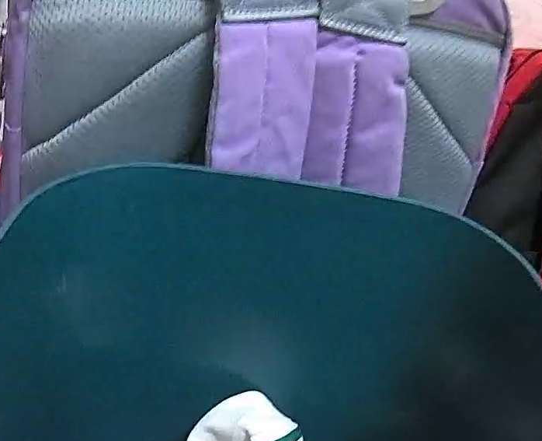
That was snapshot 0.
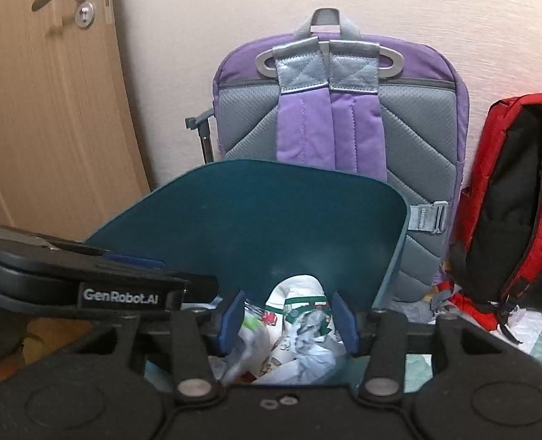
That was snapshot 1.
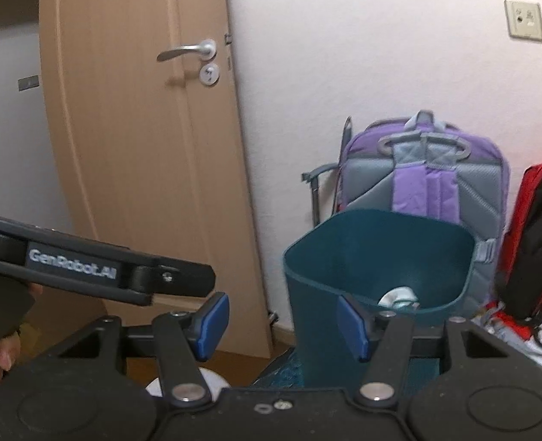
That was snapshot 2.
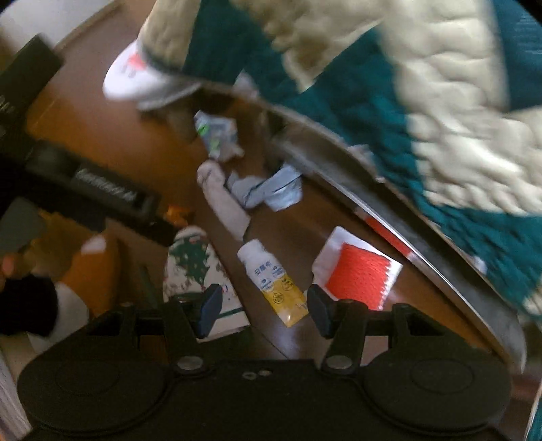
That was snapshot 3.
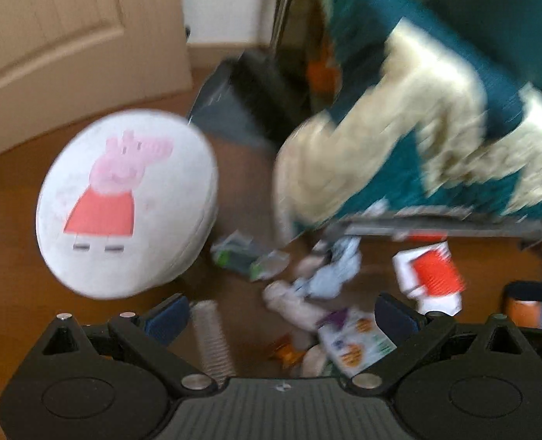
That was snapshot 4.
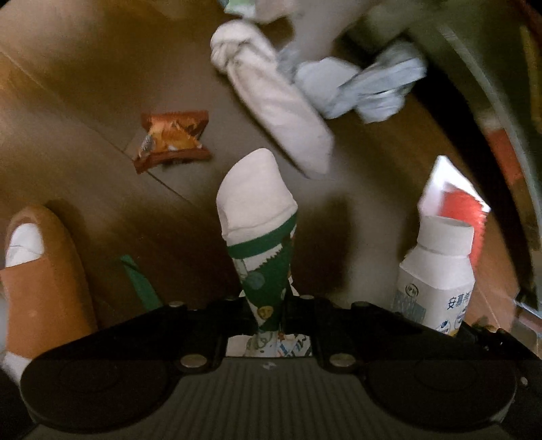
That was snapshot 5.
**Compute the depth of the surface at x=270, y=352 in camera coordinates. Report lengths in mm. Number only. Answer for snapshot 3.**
357

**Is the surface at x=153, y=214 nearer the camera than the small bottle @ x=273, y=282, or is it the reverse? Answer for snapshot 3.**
surface at x=153, y=214

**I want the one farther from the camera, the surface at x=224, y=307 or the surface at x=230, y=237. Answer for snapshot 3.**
surface at x=230, y=237

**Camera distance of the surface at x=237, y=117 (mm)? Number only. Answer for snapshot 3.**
500

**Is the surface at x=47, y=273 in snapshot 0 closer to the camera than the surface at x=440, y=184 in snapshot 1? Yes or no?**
Yes

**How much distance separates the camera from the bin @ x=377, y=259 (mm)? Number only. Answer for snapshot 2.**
502

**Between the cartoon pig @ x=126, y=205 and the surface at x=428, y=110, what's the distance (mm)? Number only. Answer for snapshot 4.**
323

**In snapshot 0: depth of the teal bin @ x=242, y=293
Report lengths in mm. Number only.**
297

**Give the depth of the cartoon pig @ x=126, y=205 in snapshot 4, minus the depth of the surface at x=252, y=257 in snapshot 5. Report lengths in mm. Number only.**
223

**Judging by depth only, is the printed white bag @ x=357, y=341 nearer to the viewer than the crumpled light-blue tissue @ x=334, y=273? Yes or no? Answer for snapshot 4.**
Yes

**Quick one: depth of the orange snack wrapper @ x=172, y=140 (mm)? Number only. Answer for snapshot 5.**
168

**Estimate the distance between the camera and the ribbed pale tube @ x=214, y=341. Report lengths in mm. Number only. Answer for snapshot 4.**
431

